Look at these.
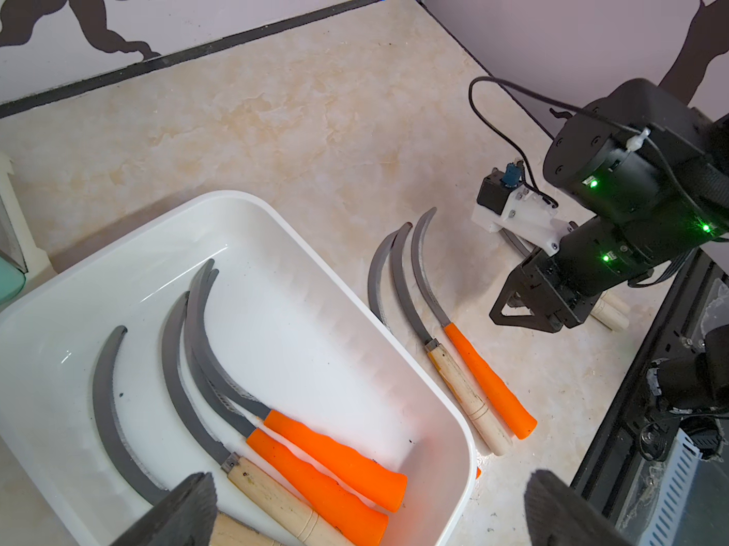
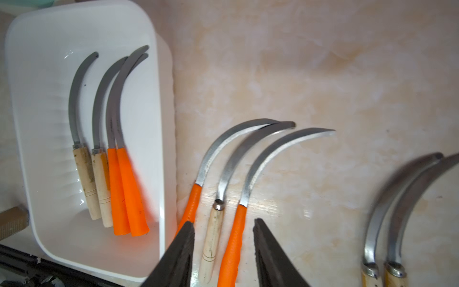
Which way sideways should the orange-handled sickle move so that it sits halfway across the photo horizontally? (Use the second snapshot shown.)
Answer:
right
